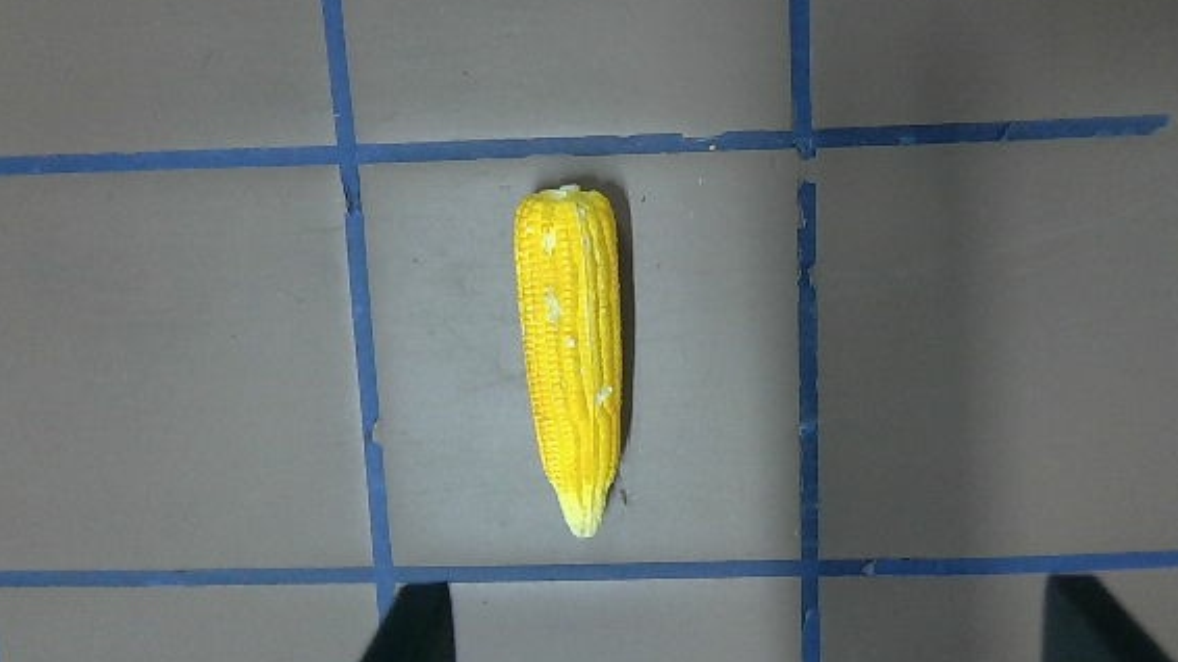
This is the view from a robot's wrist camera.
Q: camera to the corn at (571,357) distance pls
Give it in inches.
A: 18.6 in.
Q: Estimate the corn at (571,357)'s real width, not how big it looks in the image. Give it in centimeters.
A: Maybe 5.0 cm.
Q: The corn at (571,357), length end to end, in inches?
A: 7.3 in or so.
